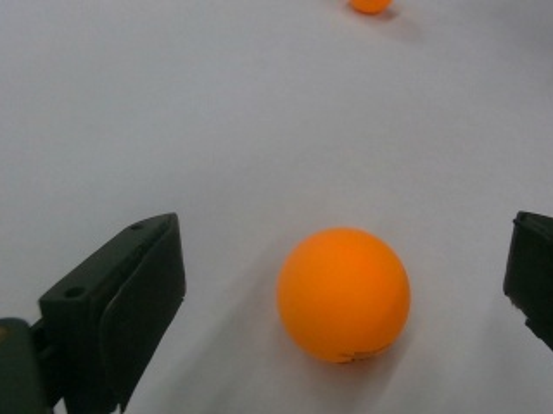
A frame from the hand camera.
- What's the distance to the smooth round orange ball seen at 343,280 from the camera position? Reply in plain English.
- The smooth round orange ball seen at 343,280 sits about 101 millimeters away.
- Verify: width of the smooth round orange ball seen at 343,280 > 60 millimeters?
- nope
